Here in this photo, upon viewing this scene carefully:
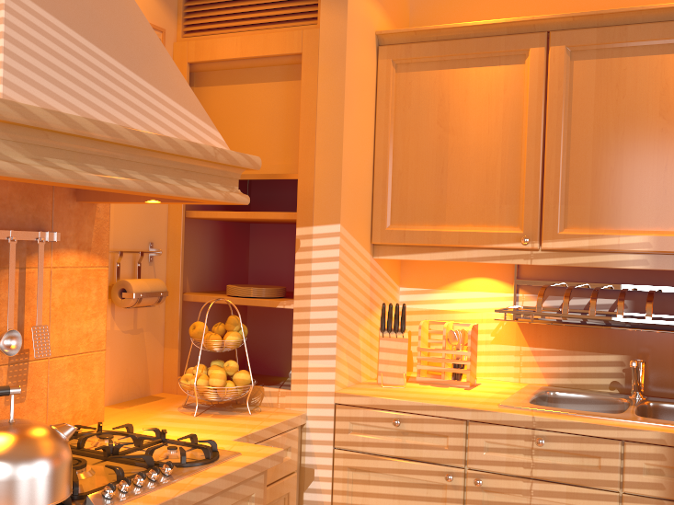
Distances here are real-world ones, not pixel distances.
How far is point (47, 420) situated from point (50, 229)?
54 centimetres

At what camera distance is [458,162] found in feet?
9.29

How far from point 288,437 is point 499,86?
1.36m

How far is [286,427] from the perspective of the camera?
2.62 meters

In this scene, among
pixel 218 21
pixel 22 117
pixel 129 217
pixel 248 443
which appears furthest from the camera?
pixel 218 21

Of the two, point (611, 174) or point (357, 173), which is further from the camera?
point (357, 173)

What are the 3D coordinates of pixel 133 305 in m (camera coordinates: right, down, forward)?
(-0.67, 0.18, 2.67)

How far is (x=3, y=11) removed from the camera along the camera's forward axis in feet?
5.21

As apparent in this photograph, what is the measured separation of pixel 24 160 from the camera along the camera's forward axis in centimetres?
149

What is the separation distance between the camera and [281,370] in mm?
3474

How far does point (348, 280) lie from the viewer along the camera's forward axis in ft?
9.15

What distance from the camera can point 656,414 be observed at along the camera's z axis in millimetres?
2722

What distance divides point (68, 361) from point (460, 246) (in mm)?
1353

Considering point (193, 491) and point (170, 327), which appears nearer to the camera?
point (193, 491)

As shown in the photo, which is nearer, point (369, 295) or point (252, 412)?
point (252, 412)

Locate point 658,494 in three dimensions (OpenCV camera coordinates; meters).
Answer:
(0.90, 0.67, 2.30)

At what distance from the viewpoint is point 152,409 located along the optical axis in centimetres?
269

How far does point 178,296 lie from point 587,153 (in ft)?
4.92

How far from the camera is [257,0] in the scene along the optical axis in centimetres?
289

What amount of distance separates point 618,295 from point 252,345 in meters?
1.51

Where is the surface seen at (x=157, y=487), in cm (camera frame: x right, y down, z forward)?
(-41, 53, 183)

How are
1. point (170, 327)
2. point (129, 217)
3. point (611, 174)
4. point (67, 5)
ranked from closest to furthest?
point (67, 5)
point (611, 174)
point (129, 217)
point (170, 327)

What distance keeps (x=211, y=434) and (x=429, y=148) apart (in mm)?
1239
